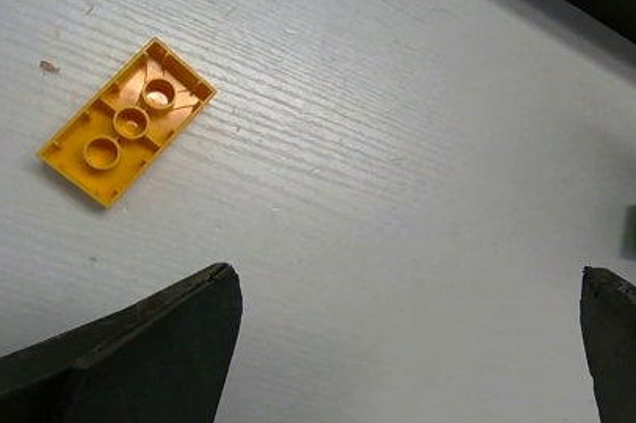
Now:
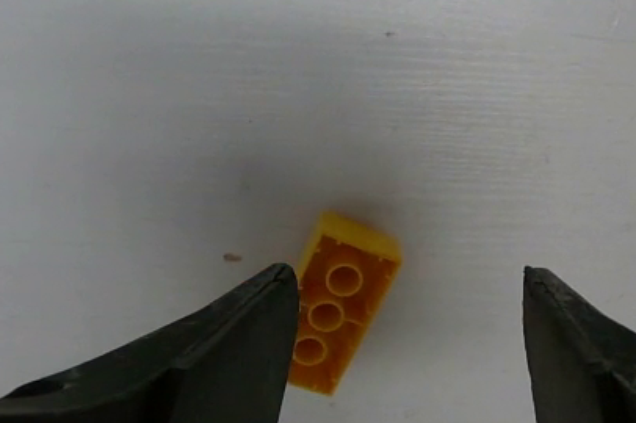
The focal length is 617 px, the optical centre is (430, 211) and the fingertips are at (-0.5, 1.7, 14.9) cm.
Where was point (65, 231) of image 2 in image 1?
out of view
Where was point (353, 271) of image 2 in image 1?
[169, 86]
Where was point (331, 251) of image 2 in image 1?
[155, 60]
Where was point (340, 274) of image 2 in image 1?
[156, 87]
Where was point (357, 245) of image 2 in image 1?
[183, 62]
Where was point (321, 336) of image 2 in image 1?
[120, 141]
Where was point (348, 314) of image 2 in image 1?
[153, 126]
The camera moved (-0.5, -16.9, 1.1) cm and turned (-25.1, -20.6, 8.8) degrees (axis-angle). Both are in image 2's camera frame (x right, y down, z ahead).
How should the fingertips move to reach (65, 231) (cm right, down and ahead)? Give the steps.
In image 1: out of view, so can't triangulate
Depth ≈ 22.0 cm
Right of the camera ≈ -13.2 cm
Down from the camera ≈ 0.7 cm
Offset = (right, down, depth) - fingertips = (-13.2, 0.7, 22.0) - (-0.5, 1.7, 14.9) = (-12.7, -1.0, 7.1) cm
Would the fingertips close on that exact spot? no
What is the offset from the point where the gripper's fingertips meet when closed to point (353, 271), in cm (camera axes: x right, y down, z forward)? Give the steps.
In image 1: (169, 86)
Lens distortion: small
Corrected for the turn = (169, 86) rotated by (25.1, 20.6, -8.8) degrees = (343, -185)
Parallax in y = -185 - 271 = -456 px
Pixels from centre = -185 - 211 = -396 px
Depth = (focal length · move down - pixels from centre · move ahead) / parallax = (617 · (-16.9) - (-396) · 1.1) / (-456) = (-10427.3 - (-435.6)) / (-456) = -9991.7 / (-456) = 21.9 cm
Right of the camera = (x - centre x) · depth / focal length = (353 - 430) · 21.9 / 617 = -2.7 cm
Down from the camera = (y - centre y) · depth / focal length = (271 - 211) · 21.9 / 617 = 2.1 cm
Offset = (right, down, depth) - fingertips = (-2.7, 2.1, 21.9) - (-0.5, 1.7, 14.9) = (-2.2, 0.4, 7.0) cm
Would the fingertips close on that exact spot? no
